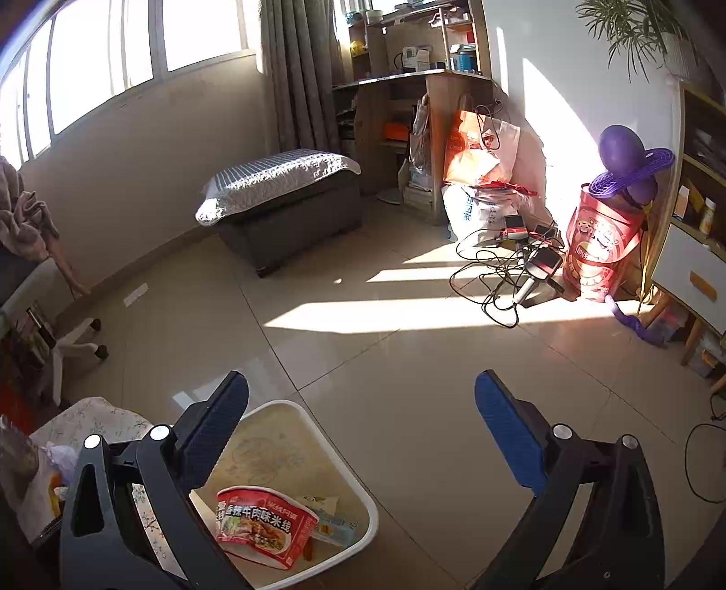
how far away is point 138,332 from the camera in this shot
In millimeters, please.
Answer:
Roughly 898 mm.
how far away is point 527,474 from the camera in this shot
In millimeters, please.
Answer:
Roughly 60 mm.
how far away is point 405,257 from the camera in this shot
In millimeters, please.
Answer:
Roughly 1058 mm.
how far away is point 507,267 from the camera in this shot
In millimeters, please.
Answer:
Roughly 933 mm.
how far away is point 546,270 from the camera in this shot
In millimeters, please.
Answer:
Roughly 724 mm.
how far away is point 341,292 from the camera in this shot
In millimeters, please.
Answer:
Roughly 934 mm.
